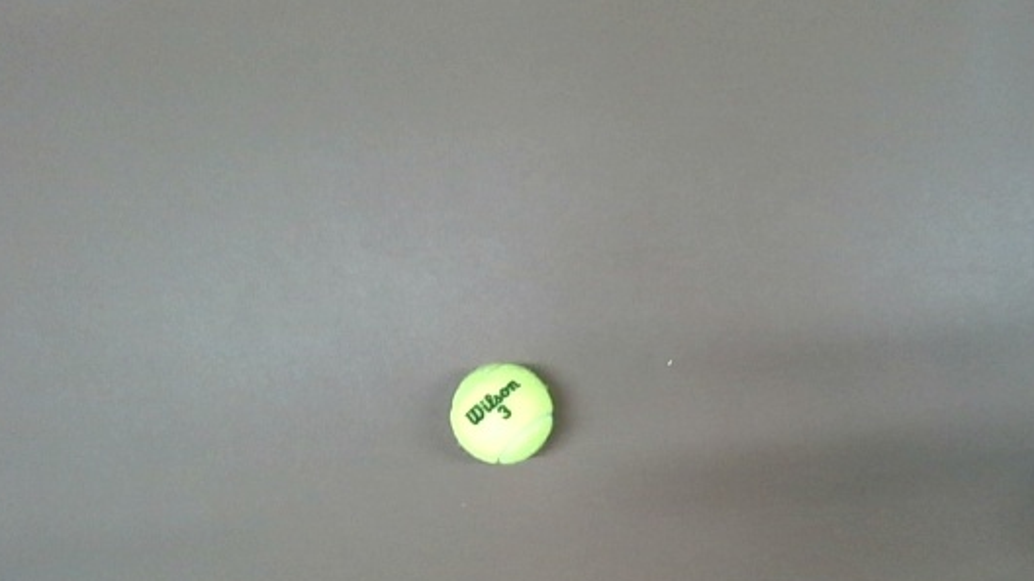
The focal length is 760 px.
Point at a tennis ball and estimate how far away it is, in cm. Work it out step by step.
Location: (504, 405)
Edges: (451, 413), (551, 413)
Size in the image = 551 - 451 = 100 px
Physical size ≈ 6.6 cm
Depth = focal length * physical size / size in the image = 760 * 6.6 / 100 = 50.2 cm
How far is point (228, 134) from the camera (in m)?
0.53
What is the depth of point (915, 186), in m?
0.54
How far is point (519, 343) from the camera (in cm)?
54.7
